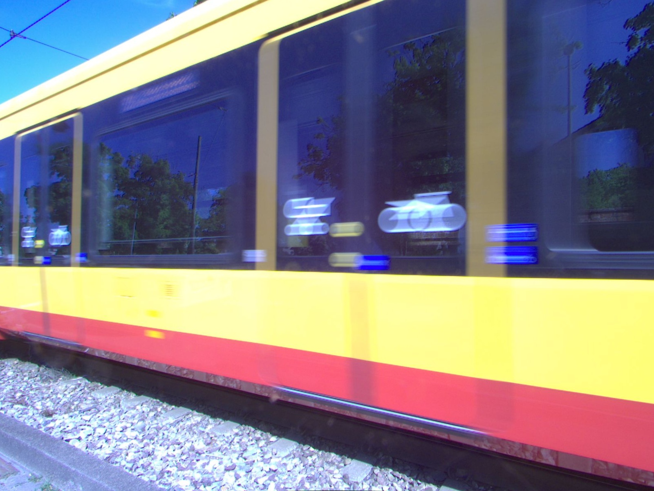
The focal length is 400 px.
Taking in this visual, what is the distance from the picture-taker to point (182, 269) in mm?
3245

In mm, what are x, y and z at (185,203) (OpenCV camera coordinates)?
(-1220, -344, 3497)

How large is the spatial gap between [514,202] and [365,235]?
32.4 inches

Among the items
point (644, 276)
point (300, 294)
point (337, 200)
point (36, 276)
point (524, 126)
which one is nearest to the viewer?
point (644, 276)

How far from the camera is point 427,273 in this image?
2180 mm

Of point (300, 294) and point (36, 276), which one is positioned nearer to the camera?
point (300, 294)

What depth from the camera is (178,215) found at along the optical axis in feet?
11.2

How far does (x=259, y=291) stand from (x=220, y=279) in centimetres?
40

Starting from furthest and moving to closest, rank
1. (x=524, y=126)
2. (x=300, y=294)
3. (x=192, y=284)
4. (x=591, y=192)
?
1. (x=192, y=284)
2. (x=300, y=294)
3. (x=524, y=126)
4. (x=591, y=192)

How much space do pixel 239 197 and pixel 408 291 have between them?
56.8 inches

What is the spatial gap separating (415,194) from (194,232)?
215 cm

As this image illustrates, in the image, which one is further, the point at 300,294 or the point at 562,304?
the point at 300,294

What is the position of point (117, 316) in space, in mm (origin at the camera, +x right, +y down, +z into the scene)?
(-1984, 645, 3824)

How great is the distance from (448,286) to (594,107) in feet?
3.50

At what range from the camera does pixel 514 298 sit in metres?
2.05

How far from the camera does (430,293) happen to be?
2.16 meters

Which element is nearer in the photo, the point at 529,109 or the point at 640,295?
the point at 640,295

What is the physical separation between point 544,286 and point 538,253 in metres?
0.17

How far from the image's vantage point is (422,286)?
2.19 m

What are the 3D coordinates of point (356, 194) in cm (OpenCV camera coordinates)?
(18, -30, 246)

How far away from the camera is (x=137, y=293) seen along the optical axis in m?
3.63

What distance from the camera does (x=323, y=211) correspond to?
2.57 metres

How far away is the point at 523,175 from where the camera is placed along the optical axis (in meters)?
1.97
